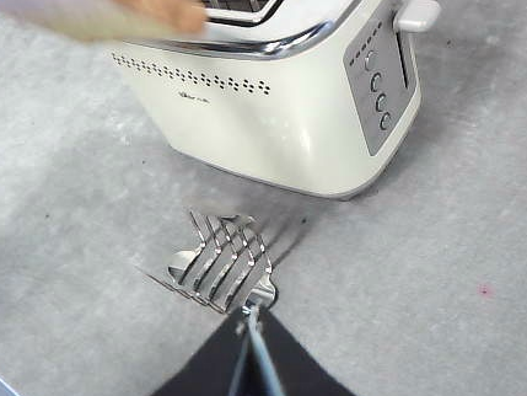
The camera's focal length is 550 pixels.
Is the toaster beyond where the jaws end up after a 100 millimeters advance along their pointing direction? Yes.
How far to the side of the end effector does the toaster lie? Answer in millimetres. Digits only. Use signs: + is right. 29
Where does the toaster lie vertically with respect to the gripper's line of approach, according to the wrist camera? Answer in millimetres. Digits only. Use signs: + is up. 11
